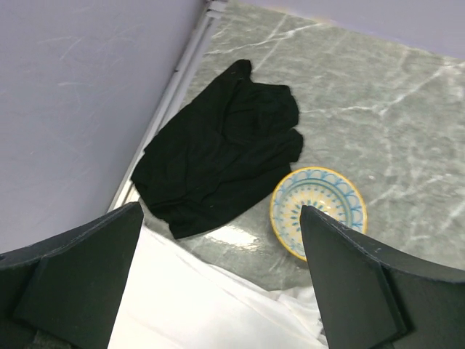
[INFO] forward distance from fingertips along the gripper's pointing direction to the patterned bowl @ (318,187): 16 centimetres
[INFO] forward distance from fingertips along the gripper's pointing direction to the black patch like dark cloth @ (223,153): 21 centimetres
[INFO] the patterned bowl lateral offset from the jaws: right by 13 centimetres
